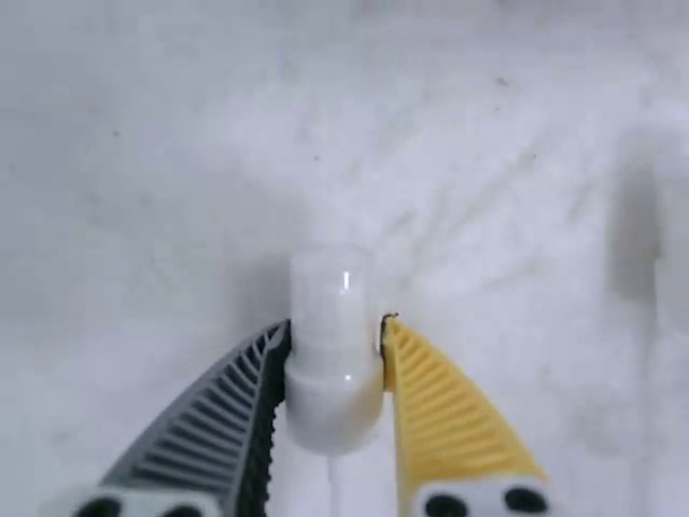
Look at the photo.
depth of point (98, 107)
Approx. 0.12 meters.

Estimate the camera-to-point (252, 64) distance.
Approx. 0.12 meters.

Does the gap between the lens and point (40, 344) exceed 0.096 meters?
Yes.

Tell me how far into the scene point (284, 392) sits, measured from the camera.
Approx. 0.12 meters.

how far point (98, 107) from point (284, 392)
Approx. 0.08 meters.

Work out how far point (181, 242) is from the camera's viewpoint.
Approx. 0.13 meters.

